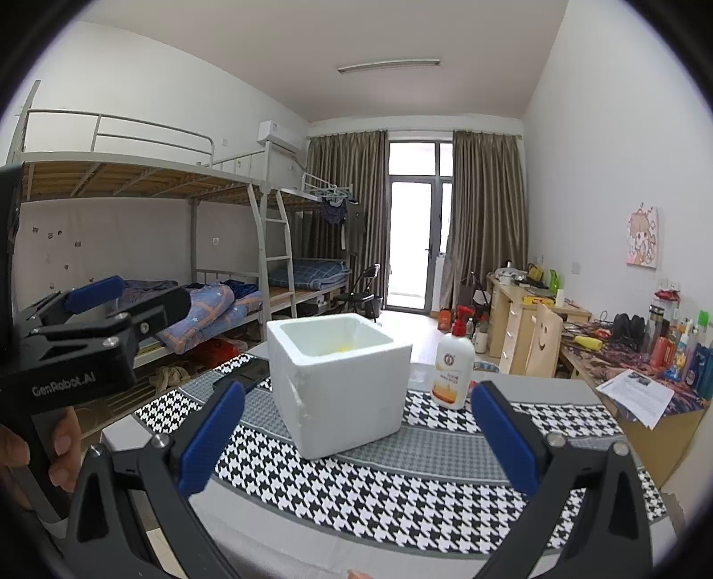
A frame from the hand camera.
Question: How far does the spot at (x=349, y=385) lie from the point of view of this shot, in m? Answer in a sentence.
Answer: The spot at (x=349, y=385) lies at roughly 0.34 meters from the camera.

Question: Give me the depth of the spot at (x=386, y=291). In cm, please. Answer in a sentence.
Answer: Along the camera's viewing axis, the spot at (x=386, y=291) is 405 centimeters out.

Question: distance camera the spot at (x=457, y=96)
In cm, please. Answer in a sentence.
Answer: The spot at (x=457, y=96) appears at a camera distance of 268 centimeters.

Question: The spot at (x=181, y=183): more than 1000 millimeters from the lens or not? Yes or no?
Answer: Yes

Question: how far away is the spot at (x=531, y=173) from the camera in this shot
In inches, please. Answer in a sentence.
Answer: The z-distance from the camera to the spot at (x=531, y=173) is 107 inches.

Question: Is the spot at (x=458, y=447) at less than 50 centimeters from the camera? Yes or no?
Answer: Yes

